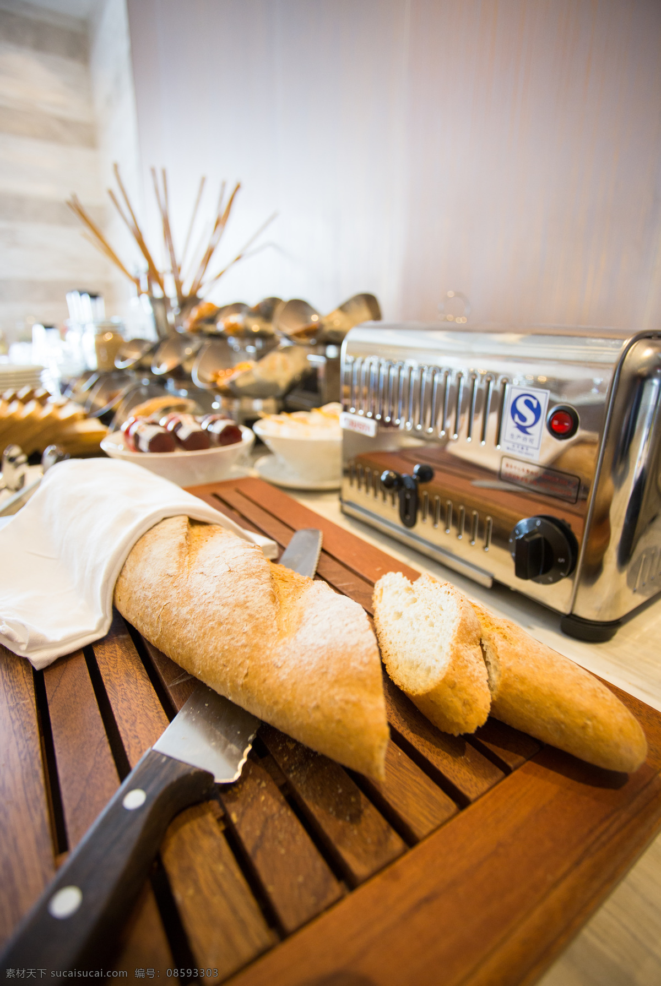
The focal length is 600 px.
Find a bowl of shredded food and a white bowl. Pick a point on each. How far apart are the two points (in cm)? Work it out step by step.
Bowl of shredded food: at (306, 441), depth ≈ 67.9 cm
White bowl: at (184, 461), depth ≈ 66.9 cm
Gap in the image plane ≈ 13.8 cm
Depth gap = 67.9 − 66.9 = 1.0 cm
Distance = √(gap in the image plane² + depth gap²) = √(13.8² + 1.0²) = 13.8 cm
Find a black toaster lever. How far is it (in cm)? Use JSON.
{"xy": [407, 490], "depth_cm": 54.4}
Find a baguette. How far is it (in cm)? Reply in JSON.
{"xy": [260, 637], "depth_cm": 33.9}
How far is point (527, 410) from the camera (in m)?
0.435
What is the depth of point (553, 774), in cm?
32.3
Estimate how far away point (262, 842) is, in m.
0.292
